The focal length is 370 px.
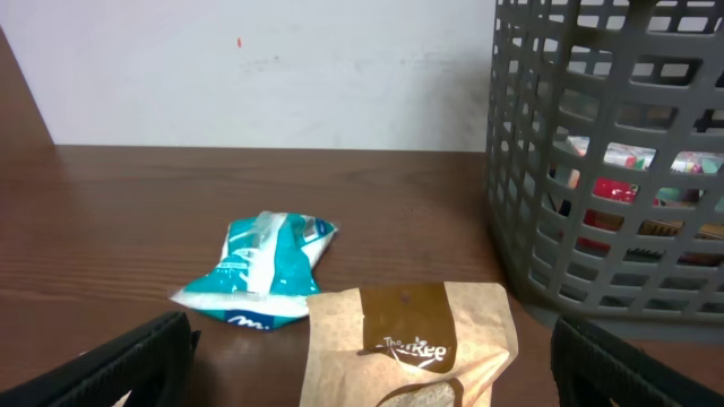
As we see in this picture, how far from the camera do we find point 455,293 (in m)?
0.248

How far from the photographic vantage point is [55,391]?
5.9 cm

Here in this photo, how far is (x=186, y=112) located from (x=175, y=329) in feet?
1.979

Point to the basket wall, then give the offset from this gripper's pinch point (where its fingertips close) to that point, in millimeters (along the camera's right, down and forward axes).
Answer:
[611,226], offset (158, -19, 137)

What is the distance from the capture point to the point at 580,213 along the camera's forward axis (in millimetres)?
228

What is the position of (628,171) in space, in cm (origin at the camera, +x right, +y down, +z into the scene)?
(14.5, -1.8, 20.0)

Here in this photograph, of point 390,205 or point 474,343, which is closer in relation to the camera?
point 474,343

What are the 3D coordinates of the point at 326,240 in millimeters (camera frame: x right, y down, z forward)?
(-39, 37, 379)

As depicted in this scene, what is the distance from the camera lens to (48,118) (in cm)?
62.6

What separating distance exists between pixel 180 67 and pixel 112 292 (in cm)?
38.1

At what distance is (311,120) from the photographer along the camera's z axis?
0.605 m

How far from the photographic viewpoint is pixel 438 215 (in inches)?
17.90

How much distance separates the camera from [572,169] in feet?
0.787

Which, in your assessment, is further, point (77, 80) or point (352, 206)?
point (77, 80)

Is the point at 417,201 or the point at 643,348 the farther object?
the point at 417,201

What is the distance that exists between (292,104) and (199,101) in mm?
154

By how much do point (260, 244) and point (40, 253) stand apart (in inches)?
10.45

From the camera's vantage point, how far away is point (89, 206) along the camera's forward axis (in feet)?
1.541
